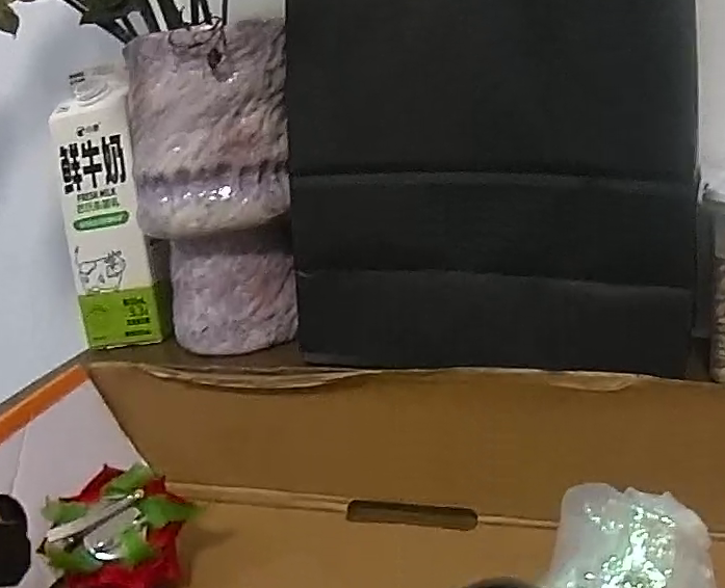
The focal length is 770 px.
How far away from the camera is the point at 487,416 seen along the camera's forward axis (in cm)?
30.6

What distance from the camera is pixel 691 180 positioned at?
40.1 cm

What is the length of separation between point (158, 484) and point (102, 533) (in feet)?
0.109

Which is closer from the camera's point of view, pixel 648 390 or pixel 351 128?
pixel 648 390

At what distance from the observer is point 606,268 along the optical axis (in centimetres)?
43.8

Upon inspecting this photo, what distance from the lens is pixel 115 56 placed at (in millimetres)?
685

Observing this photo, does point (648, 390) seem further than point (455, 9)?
No

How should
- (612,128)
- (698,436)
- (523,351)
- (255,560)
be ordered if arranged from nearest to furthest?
(698,436) → (255,560) → (612,128) → (523,351)

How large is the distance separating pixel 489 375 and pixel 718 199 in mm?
198

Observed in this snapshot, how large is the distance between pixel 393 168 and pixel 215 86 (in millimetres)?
138

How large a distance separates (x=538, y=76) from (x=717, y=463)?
0.250m

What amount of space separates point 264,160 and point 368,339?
0.146 metres

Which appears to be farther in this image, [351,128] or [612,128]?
[351,128]

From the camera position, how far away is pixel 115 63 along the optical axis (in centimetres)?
61.1

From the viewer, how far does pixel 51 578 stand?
0.981 ft

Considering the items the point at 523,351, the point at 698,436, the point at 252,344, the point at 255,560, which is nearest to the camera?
the point at 698,436

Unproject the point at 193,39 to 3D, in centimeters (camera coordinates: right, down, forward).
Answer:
(-11.6, -17.6, 49.9)

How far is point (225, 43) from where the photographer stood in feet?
1.649

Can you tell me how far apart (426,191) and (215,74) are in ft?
0.553

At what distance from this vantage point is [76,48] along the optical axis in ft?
2.295

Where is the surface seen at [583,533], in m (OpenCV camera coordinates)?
(0.066, 0.071, 0.217)

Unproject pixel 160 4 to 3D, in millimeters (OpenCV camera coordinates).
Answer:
(-143, -207, 503)

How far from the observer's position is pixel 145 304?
624mm
